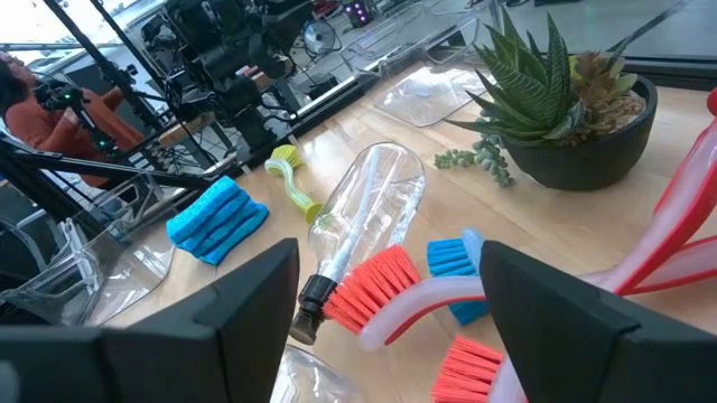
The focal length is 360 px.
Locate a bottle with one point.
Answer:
[364, 207]

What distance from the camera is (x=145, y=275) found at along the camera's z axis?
0.576 meters

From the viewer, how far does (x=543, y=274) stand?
8.1cm

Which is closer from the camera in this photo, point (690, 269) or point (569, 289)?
point (569, 289)

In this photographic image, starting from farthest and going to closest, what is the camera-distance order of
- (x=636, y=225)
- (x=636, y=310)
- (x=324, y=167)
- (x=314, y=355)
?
(x=324, y=167) > (x=314, y=355) > (x=636, y=225) > (x=636, y=310)

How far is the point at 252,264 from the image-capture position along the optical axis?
8.4 cm

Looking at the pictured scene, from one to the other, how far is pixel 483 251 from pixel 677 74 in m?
0.349

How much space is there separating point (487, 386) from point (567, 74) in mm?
200

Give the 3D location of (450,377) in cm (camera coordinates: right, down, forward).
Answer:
(5.3, 10.1, 20.4)

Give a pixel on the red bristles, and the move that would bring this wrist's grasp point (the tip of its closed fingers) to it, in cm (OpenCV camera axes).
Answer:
(370,293), offset (-0.2, 4.2, 12.8)

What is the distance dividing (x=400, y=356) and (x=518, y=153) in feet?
0.578

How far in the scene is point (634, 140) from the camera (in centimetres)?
24.5

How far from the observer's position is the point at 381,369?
0.774 feet

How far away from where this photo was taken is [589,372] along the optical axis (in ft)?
0.213

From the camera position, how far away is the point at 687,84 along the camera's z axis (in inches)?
12.00

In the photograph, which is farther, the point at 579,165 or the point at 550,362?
the point at 579,165

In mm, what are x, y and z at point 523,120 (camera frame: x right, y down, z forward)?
(119, -58, 256)

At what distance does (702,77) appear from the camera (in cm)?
29.8

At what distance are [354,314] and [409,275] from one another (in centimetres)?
4.4
